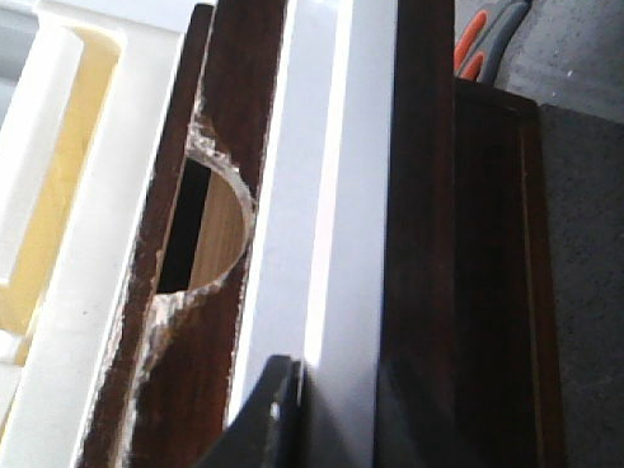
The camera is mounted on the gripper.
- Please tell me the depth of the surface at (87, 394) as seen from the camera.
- 251 mm.
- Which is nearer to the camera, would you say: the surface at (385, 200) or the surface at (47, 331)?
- The surface at (385, 200).
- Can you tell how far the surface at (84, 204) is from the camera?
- 281 mm.
